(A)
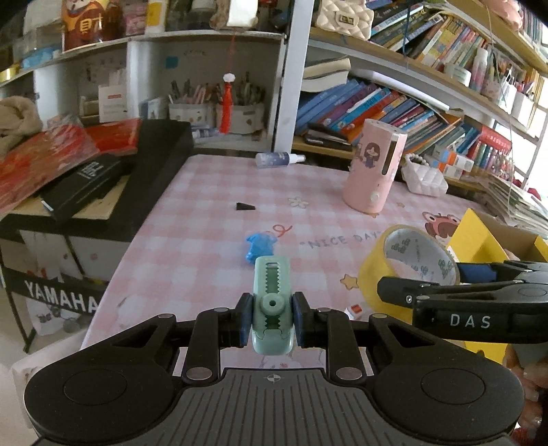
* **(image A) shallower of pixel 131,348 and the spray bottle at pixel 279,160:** pixel 131,348
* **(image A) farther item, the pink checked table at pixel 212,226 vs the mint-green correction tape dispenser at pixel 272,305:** pink checked table
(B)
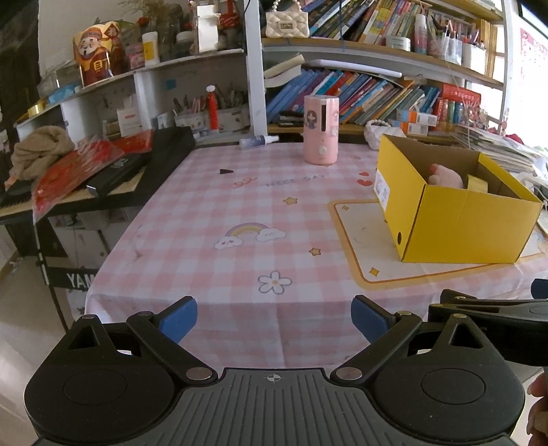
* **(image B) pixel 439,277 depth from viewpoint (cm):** 29
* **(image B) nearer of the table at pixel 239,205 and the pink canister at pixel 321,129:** table
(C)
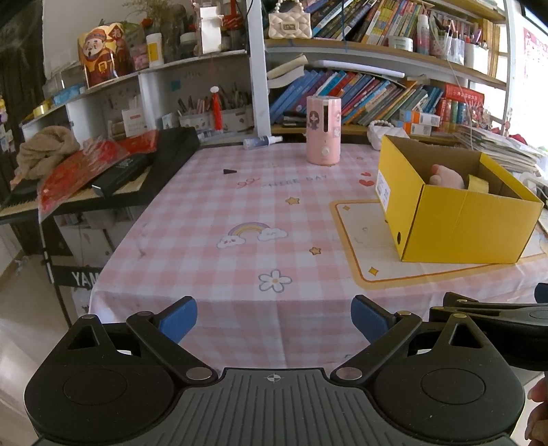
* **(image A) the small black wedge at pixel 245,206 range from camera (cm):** 41
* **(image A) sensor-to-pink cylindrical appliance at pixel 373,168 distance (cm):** 41
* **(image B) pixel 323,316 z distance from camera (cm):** 29
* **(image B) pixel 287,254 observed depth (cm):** 35
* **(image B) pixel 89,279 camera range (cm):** 87
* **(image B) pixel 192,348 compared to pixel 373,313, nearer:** pixel 373,313
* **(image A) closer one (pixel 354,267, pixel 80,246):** pixel 354,267
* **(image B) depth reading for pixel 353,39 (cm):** 61
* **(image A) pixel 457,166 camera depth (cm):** 63
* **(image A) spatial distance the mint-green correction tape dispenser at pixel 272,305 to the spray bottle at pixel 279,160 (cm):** 47
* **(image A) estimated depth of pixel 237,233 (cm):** 37
